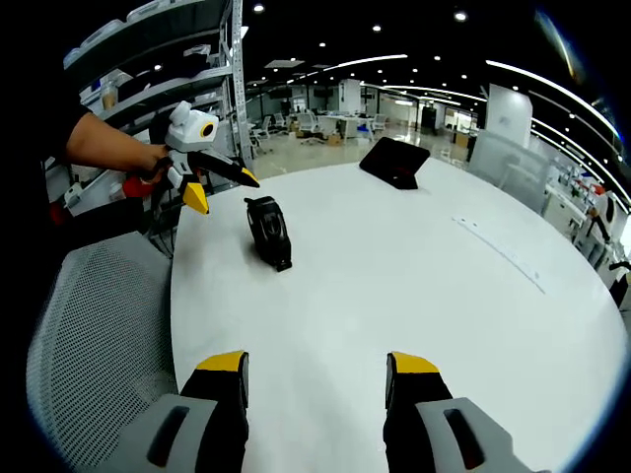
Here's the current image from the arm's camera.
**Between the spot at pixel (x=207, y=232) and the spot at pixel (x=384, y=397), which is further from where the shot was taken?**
spot at pixel (x=207, y=232)

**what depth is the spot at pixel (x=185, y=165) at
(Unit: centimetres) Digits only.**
24.3

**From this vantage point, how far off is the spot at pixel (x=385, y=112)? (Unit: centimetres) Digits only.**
459.4

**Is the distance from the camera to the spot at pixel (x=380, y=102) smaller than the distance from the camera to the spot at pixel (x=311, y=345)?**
No.

